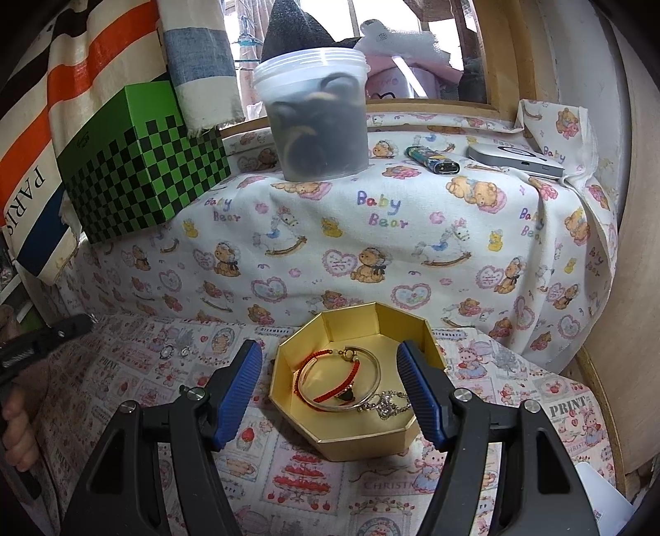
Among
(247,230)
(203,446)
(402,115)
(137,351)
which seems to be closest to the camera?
(203,446)

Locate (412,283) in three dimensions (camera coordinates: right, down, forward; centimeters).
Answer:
(7.1, 0.5, 21.2)

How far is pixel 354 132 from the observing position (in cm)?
17.2

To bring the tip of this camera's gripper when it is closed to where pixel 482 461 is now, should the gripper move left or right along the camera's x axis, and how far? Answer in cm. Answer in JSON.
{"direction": "right", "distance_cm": 3.8}

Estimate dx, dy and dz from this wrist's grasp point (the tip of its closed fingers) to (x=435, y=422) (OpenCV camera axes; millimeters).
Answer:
(32, 9, -64)

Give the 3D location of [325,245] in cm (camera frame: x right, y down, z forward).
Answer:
(-0.4, -2.6, 20.4)

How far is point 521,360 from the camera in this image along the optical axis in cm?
19.2

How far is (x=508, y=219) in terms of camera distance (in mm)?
156

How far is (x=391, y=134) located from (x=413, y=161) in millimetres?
50

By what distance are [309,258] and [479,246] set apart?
13.9cm

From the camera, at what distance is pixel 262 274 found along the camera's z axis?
0.23 meters

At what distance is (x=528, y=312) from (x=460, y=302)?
0.07m

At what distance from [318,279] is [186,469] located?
0.619 feet

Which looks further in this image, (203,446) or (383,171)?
(383,171)

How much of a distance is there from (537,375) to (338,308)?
0.711ft

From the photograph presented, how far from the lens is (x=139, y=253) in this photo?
237mm

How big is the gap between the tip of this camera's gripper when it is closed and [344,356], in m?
0.09

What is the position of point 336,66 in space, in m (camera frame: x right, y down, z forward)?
(0.004, -0.148, 0.131)

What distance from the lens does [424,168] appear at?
18.2 cm

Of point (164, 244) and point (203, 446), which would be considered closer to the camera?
point (203, 446)

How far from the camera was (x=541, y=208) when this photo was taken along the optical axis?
14.1 centimetres

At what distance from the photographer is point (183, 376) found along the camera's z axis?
21.8cm

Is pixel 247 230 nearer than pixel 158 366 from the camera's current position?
Yes

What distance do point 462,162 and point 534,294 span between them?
130mm

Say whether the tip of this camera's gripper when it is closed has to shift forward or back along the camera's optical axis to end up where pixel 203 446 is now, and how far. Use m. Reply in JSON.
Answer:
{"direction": "back", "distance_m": 0.077}

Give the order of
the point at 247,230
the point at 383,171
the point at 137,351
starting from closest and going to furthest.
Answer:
1. the point at 383,171
2. the point at 247,230
3. the point at 137,351

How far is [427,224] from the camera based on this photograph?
16.8 centimetres
